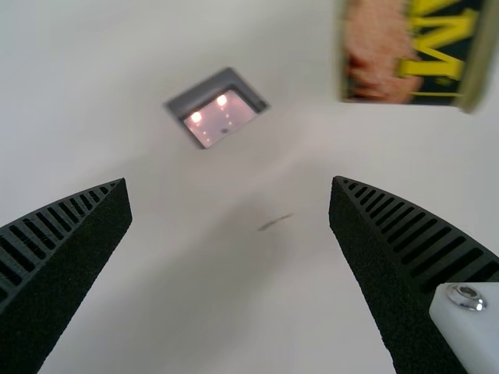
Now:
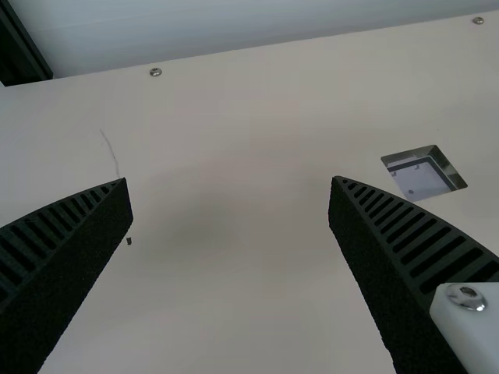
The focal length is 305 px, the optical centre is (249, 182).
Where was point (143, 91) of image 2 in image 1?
out of view
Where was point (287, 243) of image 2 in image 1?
hidden
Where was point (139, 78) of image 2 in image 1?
out of view
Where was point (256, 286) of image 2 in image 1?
hidden
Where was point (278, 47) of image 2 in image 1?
out of view
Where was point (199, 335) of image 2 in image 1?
out of view
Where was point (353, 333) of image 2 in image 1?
[162, 340]
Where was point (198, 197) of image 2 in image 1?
out of view
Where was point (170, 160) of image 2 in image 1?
out of view
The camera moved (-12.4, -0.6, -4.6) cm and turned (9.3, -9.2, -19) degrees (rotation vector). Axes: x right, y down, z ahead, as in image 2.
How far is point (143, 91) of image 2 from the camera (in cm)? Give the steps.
Match in image 1: out of view, so can't triangulate
Estimated depth ≈ 33.5 cm
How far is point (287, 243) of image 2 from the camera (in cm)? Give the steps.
Match in image 1: hidden, so can't triangulate
Estimated depth ≈ 24.1 cm
